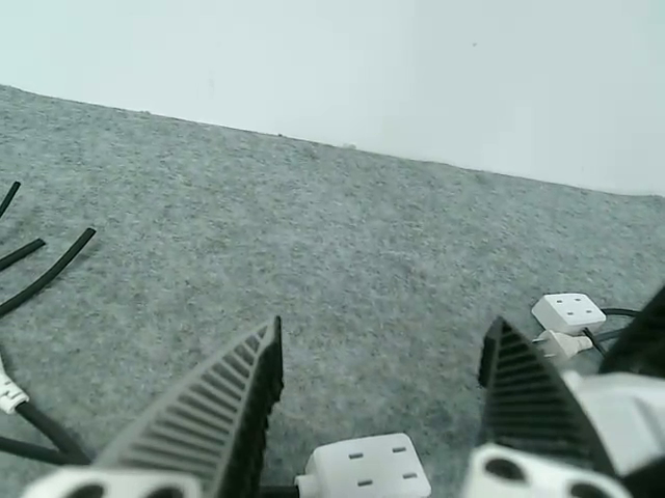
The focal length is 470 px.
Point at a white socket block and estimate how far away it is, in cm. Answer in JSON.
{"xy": [361, 468], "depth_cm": 19.9}
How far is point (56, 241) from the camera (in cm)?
27.2
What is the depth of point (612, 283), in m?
0.425
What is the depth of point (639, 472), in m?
0.093
